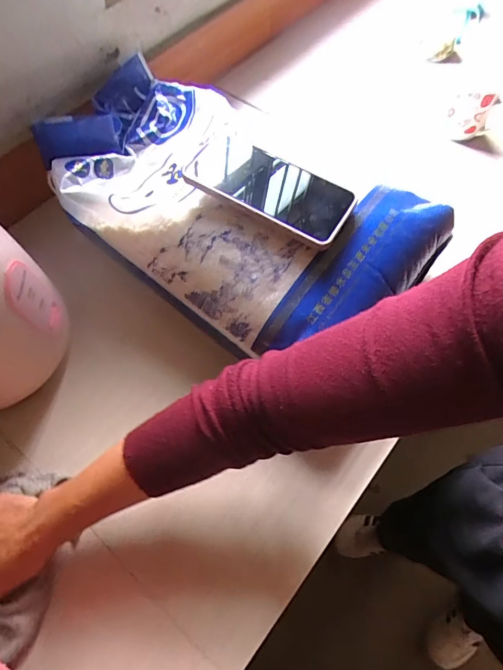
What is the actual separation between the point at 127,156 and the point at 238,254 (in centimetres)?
26.1

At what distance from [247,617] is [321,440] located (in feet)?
0.663

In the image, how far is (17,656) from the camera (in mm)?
342

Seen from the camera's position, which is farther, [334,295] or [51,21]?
[51,21]

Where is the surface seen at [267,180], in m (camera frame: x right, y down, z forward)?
(0.016, -0.159, 0.411)

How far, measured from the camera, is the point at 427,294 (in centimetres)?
21.4

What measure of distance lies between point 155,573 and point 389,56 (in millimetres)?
770

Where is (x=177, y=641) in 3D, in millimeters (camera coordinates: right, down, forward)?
(-66, 272, 356)

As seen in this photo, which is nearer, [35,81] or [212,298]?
[212,298]

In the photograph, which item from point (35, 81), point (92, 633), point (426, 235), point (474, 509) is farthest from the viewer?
point (35, 81)

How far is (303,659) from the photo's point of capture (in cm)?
94.4

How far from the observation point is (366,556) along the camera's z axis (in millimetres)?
1003

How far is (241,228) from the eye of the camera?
1.281 ft

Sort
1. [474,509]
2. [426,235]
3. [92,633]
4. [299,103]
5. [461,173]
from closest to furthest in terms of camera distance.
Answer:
[92,633] < [426,235] < [474,509] < [299,103] < [461,173]

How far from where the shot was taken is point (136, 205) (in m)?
0.428

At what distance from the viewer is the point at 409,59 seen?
2.223 feet

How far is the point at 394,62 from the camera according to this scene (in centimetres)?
64.6

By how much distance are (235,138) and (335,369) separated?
2.143 ft

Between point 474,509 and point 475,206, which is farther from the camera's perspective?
point 475,206

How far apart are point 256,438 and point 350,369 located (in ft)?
0.355

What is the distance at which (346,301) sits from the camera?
0.376m

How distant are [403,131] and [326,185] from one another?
2.142 feet

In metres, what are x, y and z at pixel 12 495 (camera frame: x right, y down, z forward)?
(-0.236, 0.158, 0.396)
